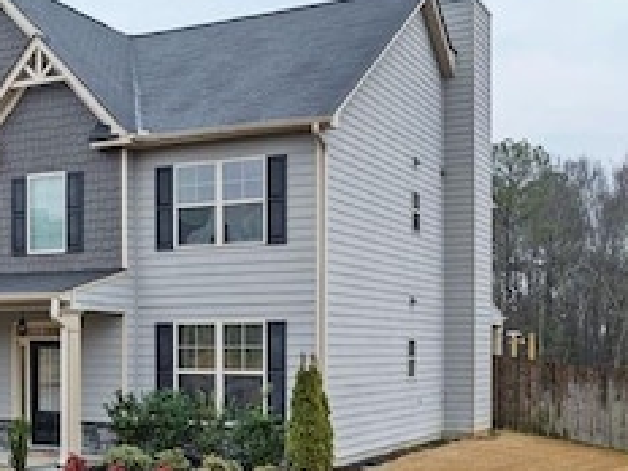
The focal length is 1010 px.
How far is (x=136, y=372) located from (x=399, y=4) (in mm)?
8570

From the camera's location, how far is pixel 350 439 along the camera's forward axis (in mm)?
17504

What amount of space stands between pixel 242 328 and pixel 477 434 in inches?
300

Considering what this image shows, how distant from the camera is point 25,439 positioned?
1528 centimetres

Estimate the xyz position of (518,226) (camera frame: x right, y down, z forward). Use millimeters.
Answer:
(8666, -286, 45669)

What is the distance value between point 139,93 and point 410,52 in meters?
5.34

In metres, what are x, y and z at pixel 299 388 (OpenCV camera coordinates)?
(-0.23, 2.36, 15.58)

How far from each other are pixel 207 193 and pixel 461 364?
26.1ft

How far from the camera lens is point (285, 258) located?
16869 millimetres

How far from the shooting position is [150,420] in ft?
53.5

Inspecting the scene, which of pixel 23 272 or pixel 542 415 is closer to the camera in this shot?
pixel 23 272

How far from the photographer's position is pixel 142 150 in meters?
18.1

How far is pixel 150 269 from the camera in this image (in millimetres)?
17749

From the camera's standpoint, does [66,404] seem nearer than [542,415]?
Yes

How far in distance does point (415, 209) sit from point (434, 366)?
3503 mm

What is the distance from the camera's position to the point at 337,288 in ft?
55.8

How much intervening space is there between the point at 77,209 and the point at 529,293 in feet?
105

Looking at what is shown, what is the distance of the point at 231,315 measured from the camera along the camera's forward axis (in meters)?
17.1

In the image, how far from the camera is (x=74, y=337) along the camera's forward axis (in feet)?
53.2

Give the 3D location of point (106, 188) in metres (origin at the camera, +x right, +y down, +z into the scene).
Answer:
(-3.73, -0.86, 18.17)
